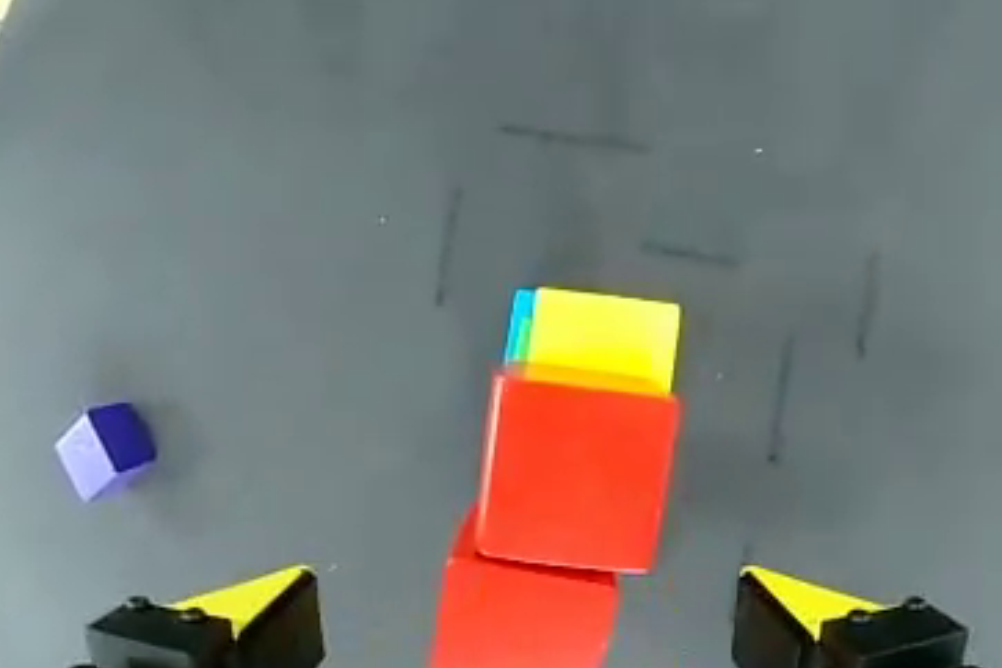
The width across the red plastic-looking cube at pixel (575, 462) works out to 3 cm.
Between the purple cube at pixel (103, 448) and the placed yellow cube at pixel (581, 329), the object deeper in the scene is the purple cube.
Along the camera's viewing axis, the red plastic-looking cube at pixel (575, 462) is 9 cm out.
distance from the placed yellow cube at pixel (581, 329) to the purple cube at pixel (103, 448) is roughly 20 cm
